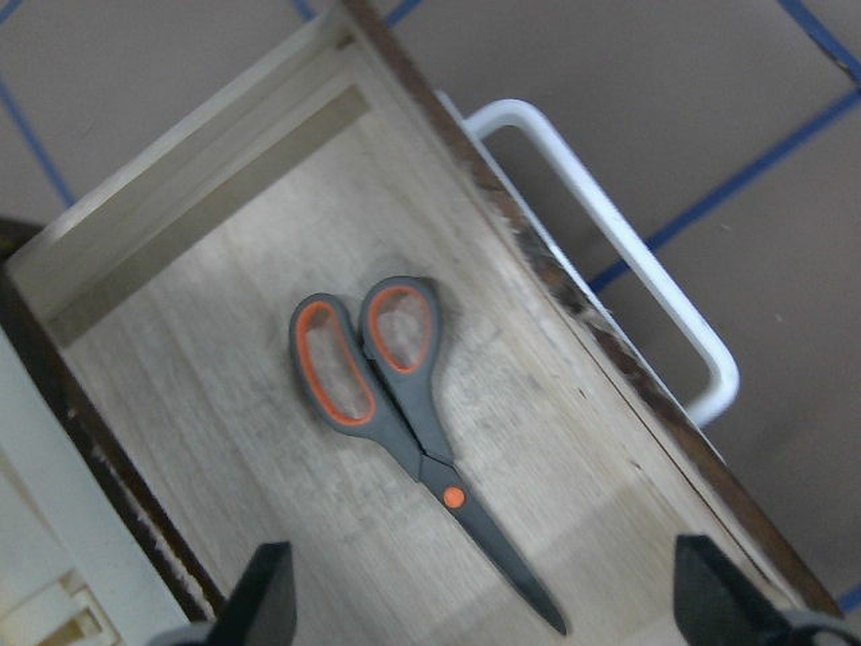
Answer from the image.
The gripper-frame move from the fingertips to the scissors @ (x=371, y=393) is four centimetres left, one centimetre up and fourteen centimetres forward.
